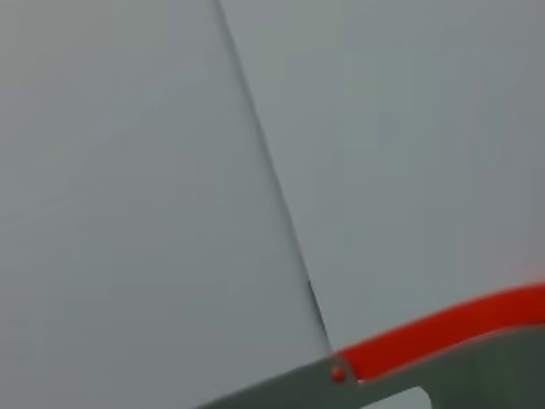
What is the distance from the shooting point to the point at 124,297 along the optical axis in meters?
0.914

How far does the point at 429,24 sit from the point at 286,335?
0.334 m

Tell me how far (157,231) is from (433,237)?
251 millimetres

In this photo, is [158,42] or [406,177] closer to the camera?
[406,177]

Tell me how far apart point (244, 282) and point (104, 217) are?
136 mm

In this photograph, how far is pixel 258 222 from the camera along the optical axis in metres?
0.969

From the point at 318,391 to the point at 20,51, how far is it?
0.414m

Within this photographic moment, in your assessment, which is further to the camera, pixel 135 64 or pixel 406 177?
pixel 135 64

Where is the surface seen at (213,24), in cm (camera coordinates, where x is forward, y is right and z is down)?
(97.6, -5.2, -15.8)

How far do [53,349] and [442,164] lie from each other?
1.144 ft

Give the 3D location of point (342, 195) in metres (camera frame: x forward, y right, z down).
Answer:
(0.889, 0.056, -0.007)

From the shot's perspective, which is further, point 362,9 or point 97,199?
point 97,199

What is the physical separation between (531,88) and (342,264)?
0.283m

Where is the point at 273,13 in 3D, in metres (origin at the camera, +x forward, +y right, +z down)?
(0.906, 0.001, -0.155)

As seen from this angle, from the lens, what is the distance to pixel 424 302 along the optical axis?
831 mm

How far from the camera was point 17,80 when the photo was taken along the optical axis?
2.968ft

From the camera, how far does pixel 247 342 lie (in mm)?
952

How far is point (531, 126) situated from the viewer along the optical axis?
2.260ft

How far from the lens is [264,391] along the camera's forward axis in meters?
0.651

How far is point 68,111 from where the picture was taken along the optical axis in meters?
0.917

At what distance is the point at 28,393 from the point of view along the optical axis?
2.859ft
